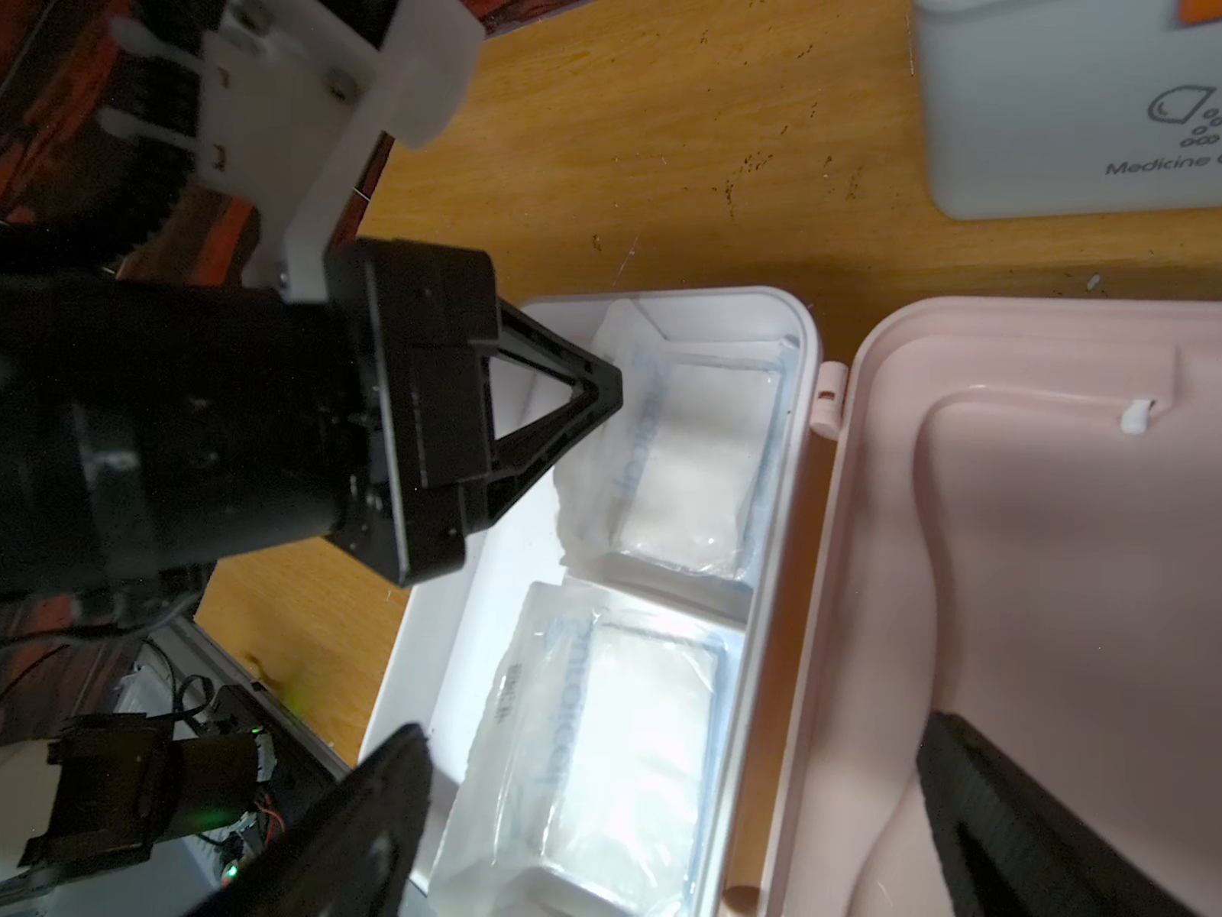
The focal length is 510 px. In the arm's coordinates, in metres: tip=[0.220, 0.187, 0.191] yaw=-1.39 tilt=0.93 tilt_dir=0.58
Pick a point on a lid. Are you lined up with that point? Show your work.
Lid: pixel (1116, 556)
Going straight down, the gripper lands at: (778, 718)
Gap right in the picture ~ 0.094 m
Gap up in the picture ~ 0.042 m
Picture right, in the arm's axes = (cos(yaw), sin(yaw)) = (cos(-1.39), sin(-1.39)) = (0.180, -0.984)
Picture up, in the arm's axes = (-sin(yaw), cos(yaw)) = (0.984, 0.180)
Move = gap right * picture right + gap up * picture up = 0.094 * (0.180, -0.984) + 0.042 * (0.984, 0.180) = (0.058, -0.085) m
Goal = tip + move = (0.220, 0.187) + (0.058, -0.085) = (0.278, 0.102) m
Distance to move = sqrt(0.058**2 + (-0.085)**2) = 0.103 m
Lined up (within 0.02 m)? 0.103 >= 0.02, so no
